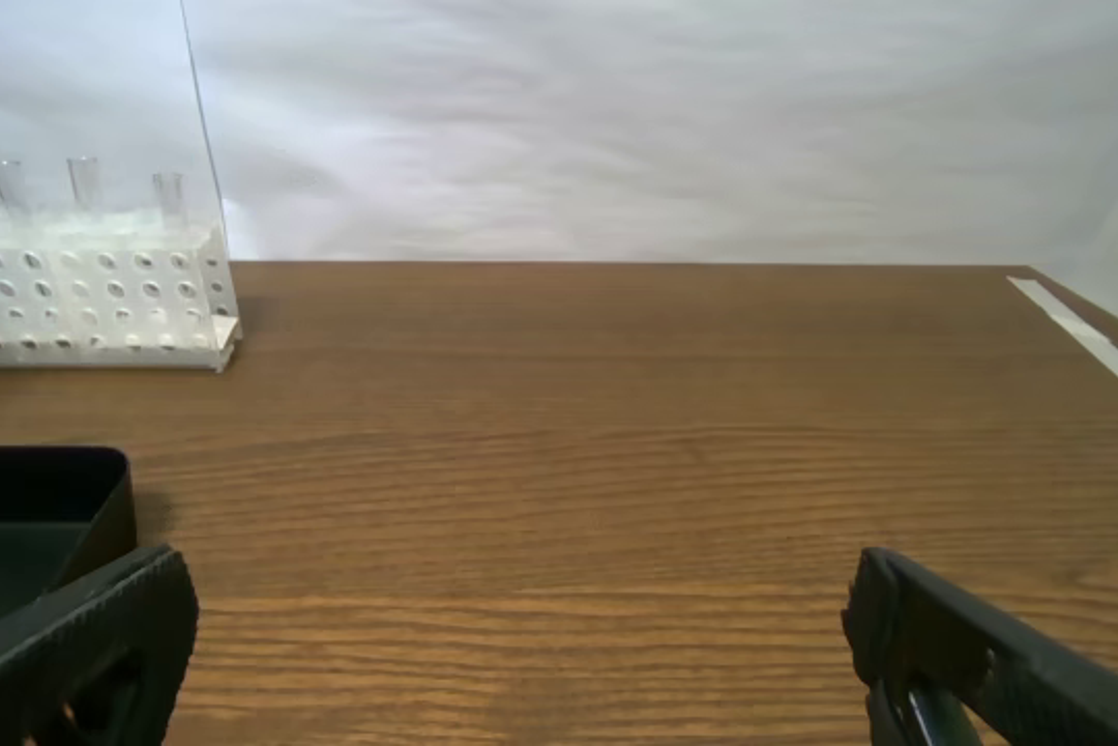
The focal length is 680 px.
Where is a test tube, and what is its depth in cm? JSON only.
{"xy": [87, 189], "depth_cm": 52.9}
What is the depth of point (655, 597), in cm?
31.0
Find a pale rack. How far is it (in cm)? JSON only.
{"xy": [63, 291], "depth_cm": 42.6}
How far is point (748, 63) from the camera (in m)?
0.556
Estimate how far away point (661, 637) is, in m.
0.293
